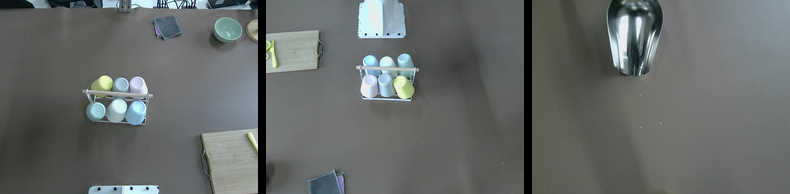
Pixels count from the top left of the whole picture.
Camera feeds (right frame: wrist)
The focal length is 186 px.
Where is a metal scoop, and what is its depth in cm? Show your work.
Location: (635, 36)
Opposite edges: (609, 37), (659, 37)
Size in pixels = 659 - 609 = 50 px
True size ≈ 9.1 cm
Depth = focal length · true size / size in pixels = 186 · 9.1 / 50 = 33.9 cm
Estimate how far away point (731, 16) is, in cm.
35.8
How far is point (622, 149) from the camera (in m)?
0.370
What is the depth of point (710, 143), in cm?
37.1
